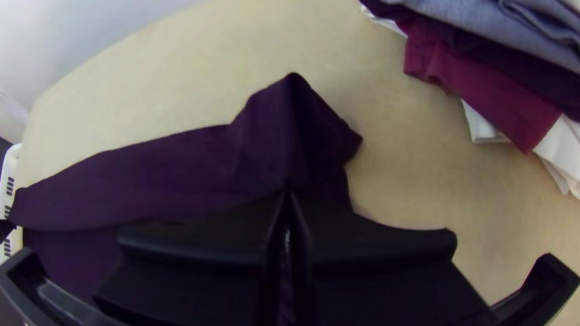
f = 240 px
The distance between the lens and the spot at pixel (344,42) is 7.5 in.
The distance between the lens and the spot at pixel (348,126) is 6.4 in.
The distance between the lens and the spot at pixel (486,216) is 5.0 in.
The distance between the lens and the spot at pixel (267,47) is 8.2 in.
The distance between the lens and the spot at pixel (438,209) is 5.5 in.
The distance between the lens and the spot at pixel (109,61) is 11.1 in.
